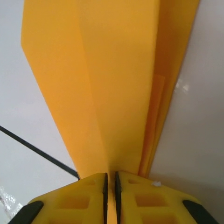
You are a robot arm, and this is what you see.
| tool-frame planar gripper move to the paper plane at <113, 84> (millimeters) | right: 0, up: 47 |
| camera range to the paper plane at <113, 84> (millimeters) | 84 |
